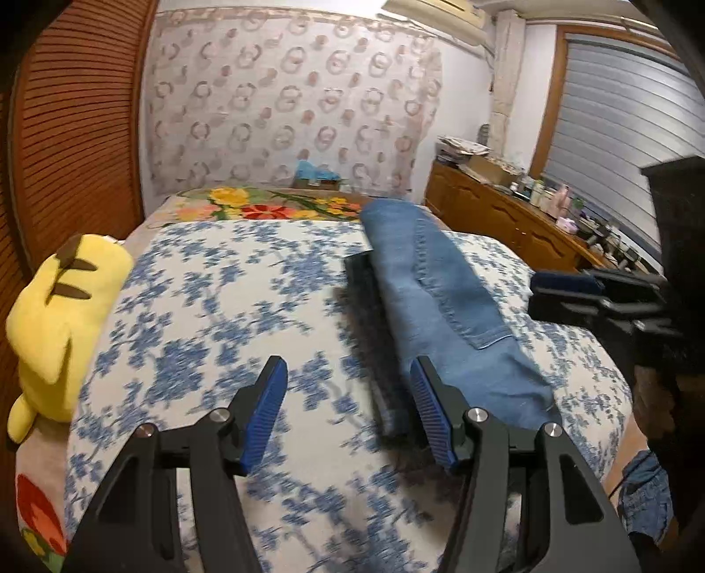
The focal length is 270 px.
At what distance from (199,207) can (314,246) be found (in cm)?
93.0

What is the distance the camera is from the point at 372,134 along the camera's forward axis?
1846 mm

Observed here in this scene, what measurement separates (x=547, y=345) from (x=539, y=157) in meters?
1.958

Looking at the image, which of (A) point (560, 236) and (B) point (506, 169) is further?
(B) point (506, 169)

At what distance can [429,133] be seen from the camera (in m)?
1.946

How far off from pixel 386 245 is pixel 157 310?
0.234 meters

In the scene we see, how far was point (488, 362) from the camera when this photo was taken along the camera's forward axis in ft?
0.615

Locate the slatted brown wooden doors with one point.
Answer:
[76, 132]

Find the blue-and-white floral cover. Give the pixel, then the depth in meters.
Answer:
[211, 299], 0.251 meters

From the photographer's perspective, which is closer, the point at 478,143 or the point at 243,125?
the point at 243,125

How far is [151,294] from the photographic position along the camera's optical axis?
0.236 m

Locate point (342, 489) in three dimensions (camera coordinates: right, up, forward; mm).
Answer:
(-5, -125, 139)

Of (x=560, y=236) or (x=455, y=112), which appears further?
(x=455, y=112)

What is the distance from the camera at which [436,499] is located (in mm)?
137

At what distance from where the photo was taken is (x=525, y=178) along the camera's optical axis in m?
1.555

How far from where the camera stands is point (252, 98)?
145.9 centimetres

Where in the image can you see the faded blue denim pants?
[439,299]

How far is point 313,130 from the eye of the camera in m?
1.741

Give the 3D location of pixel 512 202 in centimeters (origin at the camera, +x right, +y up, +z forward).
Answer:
(98.7, 55.3, 137.9)

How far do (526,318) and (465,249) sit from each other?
18.6 cm
